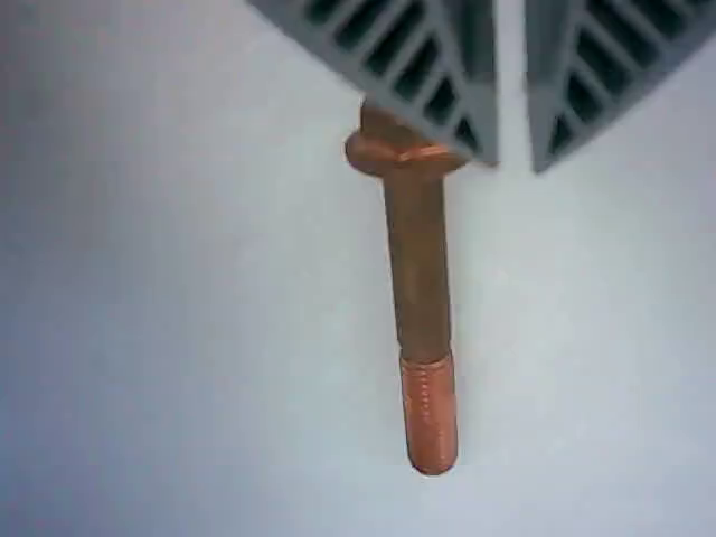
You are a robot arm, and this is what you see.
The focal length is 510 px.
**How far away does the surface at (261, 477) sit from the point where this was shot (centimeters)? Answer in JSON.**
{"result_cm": 15.2}

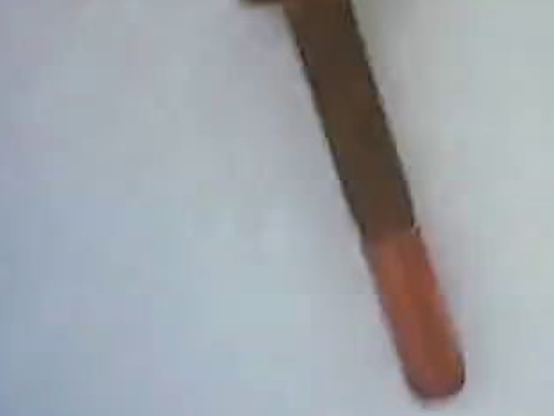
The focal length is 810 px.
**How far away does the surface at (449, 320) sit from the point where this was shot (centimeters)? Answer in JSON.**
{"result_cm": 22.4}

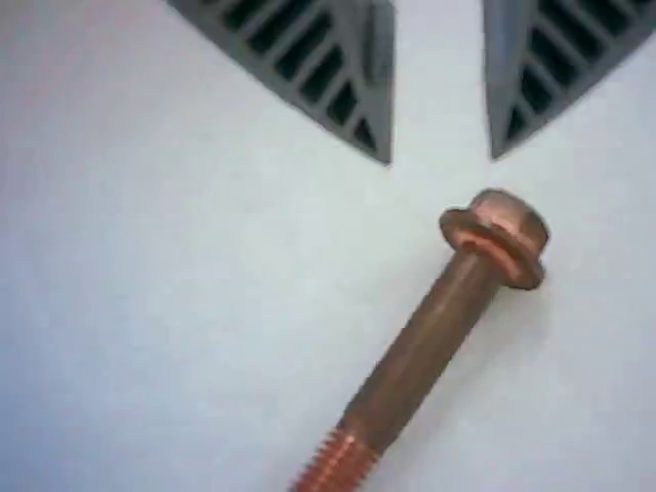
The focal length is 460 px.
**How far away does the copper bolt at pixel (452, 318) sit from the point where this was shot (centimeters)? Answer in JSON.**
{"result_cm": 18.2}

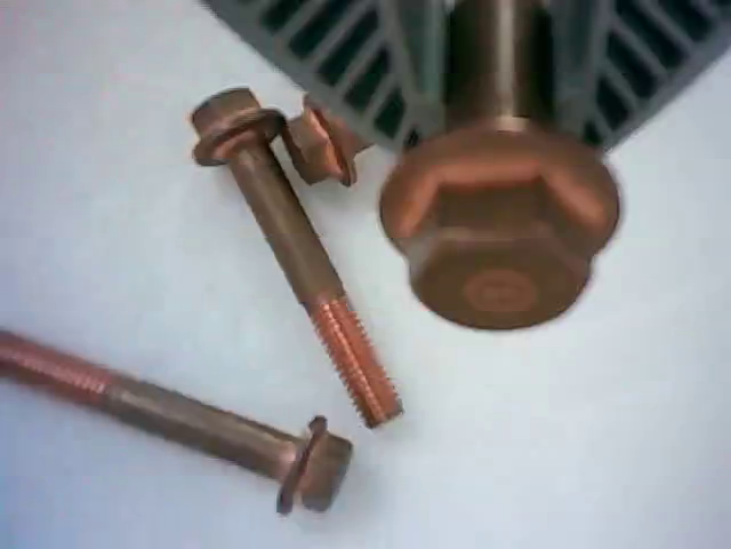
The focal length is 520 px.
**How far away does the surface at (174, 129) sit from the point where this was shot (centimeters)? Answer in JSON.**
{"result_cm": 22.8}

